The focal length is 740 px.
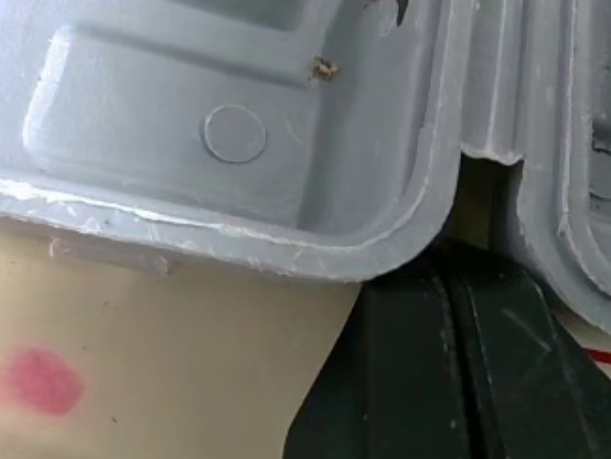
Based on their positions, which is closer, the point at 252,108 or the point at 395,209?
the point at 395,209

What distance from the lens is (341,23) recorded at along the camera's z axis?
0.10m

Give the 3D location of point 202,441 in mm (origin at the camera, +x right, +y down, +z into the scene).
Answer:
(-12, 26, 93)

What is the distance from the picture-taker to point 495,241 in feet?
0.27

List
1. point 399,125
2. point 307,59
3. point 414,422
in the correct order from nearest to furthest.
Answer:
point 414,422
point 399,125
point 307,59

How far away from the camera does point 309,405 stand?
7.0 centimetres

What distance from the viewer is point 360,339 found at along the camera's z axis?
7.2 cm

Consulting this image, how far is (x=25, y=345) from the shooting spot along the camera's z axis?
0.300 ft

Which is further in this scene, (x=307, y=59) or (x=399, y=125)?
(x=307, y=59)

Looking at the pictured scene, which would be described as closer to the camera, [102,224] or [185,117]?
[102,224]

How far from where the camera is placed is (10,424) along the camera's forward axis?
0.09m

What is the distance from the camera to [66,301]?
0.303 ft

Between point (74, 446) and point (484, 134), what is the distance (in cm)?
5.9

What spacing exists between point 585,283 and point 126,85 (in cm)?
6.2

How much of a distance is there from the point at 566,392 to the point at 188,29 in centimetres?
6.7

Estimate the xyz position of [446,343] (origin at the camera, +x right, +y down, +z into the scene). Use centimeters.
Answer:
(1.3, 1.1, 6.9)

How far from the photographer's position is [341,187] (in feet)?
0.31

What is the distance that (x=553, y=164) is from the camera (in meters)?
0.08

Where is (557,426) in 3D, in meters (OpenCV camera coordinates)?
(0.021, 0.016, 0.060)

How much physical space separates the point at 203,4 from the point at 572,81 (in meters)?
0.05

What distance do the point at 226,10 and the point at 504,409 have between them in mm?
66

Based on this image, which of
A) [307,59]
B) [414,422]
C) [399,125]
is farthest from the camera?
[307,59]

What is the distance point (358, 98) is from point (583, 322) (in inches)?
1.63
